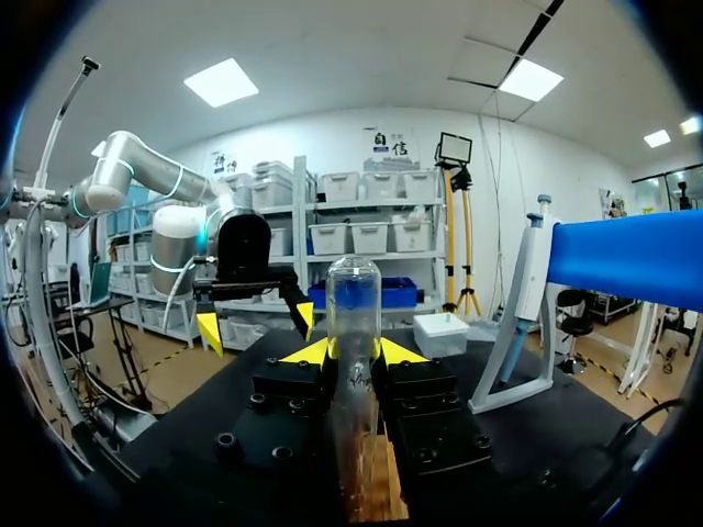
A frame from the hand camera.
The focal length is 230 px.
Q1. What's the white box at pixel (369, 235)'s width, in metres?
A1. 0.25

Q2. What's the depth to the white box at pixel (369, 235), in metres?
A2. 1.71

